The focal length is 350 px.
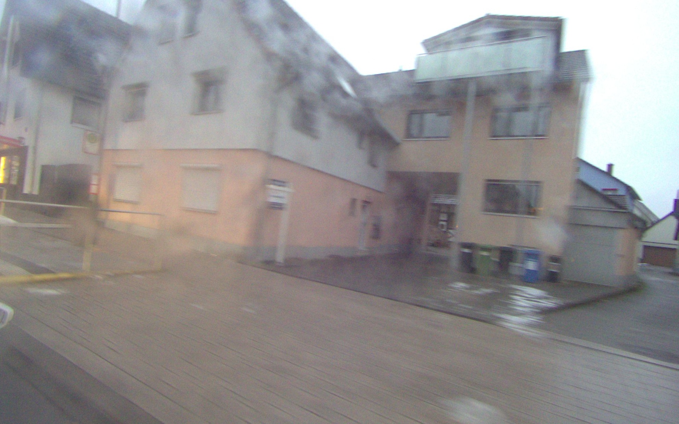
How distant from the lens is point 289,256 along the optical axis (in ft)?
34.2

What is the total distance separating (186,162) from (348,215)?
19.4ft

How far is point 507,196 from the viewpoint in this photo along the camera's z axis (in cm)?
1693

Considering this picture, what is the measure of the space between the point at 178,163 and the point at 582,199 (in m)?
20.4

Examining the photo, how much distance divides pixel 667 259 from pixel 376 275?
50512 mm

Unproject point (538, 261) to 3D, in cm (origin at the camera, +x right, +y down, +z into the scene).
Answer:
(644, 127, 1136)

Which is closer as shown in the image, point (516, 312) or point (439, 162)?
point (516, 312)

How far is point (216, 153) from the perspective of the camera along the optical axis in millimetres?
9725

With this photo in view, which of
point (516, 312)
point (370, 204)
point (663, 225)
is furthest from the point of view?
point (663, 225)

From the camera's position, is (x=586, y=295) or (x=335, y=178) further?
(x=335, y=178)

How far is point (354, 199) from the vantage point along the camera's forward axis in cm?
1387

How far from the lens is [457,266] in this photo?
42.2 ft

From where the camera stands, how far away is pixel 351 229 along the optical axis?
13770 mm

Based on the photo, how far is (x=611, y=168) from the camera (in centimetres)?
3737

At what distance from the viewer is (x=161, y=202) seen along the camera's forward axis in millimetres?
11011

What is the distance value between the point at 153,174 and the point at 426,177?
1146cm

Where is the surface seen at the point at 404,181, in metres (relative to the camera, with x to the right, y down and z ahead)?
(3.27, -2.00, 18.05)

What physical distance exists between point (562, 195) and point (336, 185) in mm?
8201

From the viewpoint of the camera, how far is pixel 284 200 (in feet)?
30.8

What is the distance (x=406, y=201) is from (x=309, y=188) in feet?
28.8

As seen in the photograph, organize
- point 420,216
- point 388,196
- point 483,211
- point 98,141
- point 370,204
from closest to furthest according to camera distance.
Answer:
point 98,141 → point 483,211 → point 370,204 → point 388,196 → point 420,216

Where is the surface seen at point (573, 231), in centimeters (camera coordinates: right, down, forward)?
(919, 37, 1377)

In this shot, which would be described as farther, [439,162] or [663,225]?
[663,225]
